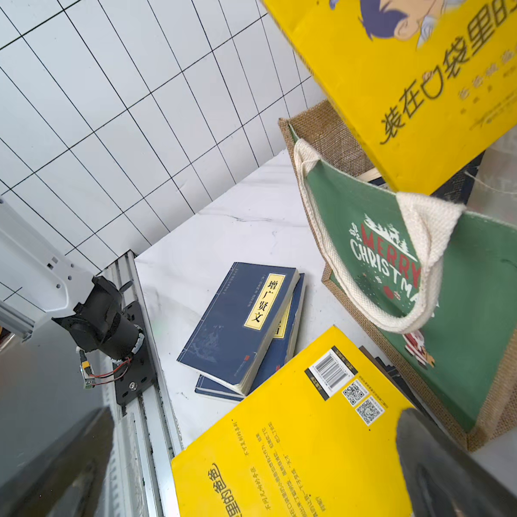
**Answer with one object name: which is closer to the gripper's fingertips, the yellow title label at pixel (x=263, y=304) or the yellow book at pixel (x=433, y=74)?**
The yellow book

**Quick question: the yellow-covered book at pixel (x=297, y=455) or the navy book at pixel (x=228, y=341), which is farther from the gripper's fingertips?**
The navy book

